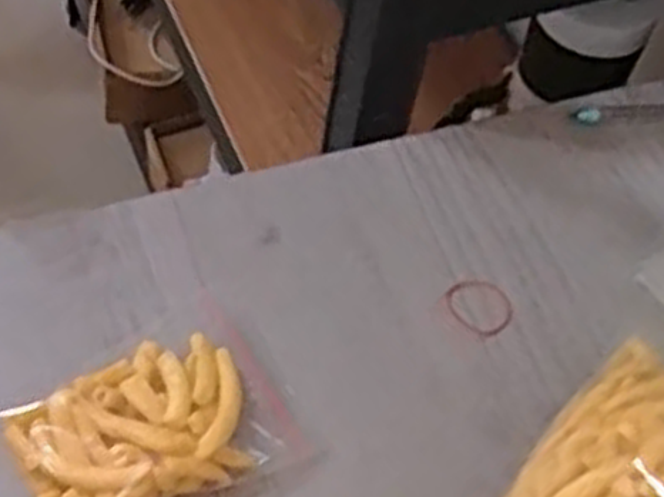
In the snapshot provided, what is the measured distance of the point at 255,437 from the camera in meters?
0.520

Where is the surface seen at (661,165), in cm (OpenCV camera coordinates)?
(19.1, -4.8, 64.9)

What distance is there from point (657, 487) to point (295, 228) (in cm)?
24.3

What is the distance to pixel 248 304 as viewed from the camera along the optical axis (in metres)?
0.563

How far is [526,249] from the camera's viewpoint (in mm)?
609

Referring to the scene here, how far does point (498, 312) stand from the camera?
58.4 cm

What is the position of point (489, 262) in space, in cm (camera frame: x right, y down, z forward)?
(8.6, 0.8, 60.2)

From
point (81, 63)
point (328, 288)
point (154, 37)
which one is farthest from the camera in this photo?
point (81, 63)

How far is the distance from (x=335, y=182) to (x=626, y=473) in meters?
0.245

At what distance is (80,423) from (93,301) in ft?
0.261

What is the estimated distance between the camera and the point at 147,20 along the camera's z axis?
146.9 centimetres

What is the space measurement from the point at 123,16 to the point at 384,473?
3.560 feet

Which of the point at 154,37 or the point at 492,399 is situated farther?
the point at 154,37

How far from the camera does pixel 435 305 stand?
0.584 meters

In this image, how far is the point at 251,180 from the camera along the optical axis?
616mm

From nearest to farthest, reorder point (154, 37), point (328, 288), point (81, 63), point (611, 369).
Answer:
point (611, 369) < point (328, 288) < point (154, 37) < point (81, 63)

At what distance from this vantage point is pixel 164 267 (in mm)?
563

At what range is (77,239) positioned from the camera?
0.577m

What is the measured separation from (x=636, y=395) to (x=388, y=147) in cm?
22.2

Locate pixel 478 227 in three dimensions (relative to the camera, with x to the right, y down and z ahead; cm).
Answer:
(8.1, -1.2, 61.6)

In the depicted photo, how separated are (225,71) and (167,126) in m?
0.225

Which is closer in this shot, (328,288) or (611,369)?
(611,369)

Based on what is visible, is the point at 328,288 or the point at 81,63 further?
the point at 81,63
